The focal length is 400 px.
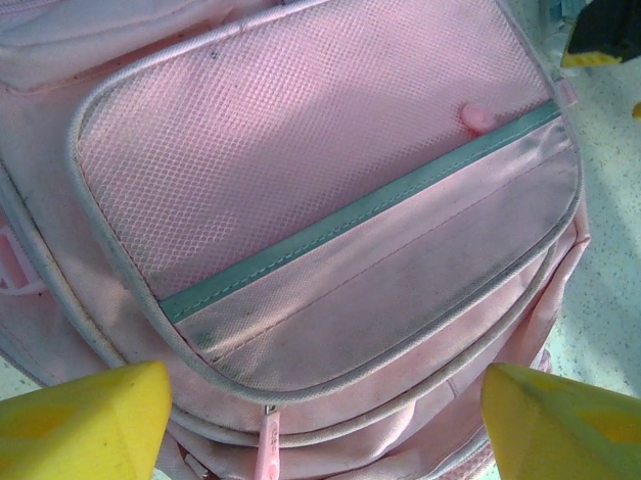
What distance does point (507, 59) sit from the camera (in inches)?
7.99

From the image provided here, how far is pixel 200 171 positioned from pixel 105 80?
1.84 inches

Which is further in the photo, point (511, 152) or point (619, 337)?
point (619, 337)

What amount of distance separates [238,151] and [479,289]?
0.11 meters

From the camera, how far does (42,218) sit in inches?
5.80

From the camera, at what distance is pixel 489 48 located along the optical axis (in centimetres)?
20.1

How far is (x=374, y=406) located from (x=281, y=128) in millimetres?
123

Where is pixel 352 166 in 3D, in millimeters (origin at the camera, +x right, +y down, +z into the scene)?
(13, -30, 165)

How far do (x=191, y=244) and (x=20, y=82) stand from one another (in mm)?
99

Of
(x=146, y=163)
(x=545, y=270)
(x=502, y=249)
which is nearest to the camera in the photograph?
(x=146, y=163)

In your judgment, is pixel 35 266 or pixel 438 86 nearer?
pixel 35 266

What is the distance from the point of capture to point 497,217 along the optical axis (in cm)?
17.7

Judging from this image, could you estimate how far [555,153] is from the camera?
7.66 inches

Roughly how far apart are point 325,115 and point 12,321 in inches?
6.17

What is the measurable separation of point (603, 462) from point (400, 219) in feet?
0.37

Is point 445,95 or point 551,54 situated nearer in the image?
point 445,95

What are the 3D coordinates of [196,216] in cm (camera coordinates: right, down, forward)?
(-4.5, -0.9, 14.5)

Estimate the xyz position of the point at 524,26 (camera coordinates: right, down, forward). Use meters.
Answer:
(0.191, -0.200, 0.368)

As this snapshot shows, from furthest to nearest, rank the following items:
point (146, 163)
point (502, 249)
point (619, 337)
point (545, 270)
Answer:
point (619, 337) → point (545, 270) → point (502, 249) → point (146, 163)

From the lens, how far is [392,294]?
0.15 metres

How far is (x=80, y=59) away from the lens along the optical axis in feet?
0.51

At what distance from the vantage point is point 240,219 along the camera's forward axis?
14.8cm

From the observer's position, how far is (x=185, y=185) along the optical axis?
146mm
